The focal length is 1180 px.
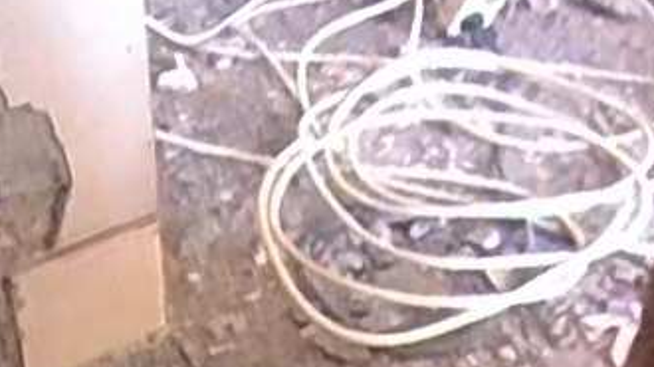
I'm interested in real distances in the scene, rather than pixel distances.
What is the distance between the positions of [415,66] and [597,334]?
536 mm

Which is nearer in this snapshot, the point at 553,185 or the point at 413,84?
the point at 553,185

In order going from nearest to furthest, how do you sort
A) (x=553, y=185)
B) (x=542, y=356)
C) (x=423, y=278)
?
(x=542, y=356)
(x=423, y=278)
(x=553, y=185)

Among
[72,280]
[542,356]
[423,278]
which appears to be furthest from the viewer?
[423,278]

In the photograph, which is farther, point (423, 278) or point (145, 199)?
point (423, 278)

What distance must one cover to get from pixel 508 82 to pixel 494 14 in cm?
20.5

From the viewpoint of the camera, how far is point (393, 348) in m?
1.003

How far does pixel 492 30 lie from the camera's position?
1.665m

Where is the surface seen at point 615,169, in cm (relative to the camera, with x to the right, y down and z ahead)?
(31.3, -1.5, 130.4)

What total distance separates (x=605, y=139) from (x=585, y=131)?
3.1 cm

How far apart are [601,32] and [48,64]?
106.8cm

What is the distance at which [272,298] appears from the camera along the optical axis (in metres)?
1.082

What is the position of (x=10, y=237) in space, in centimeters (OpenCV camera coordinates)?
(-23.2, 3.9, 85.6)

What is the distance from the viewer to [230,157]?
4.452 ft

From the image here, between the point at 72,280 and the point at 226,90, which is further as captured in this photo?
the point at 226,90

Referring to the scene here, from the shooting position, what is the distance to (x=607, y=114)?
1.450m

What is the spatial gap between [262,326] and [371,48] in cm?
68.5

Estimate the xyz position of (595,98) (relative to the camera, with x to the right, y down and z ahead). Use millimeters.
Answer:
(336, -107, 1499)

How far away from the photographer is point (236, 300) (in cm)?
107.3

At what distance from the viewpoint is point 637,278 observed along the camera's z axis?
1.103 meters

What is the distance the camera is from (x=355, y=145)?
52.24 inches

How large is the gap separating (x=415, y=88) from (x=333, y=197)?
252 millimetres

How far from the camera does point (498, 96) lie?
1.460m
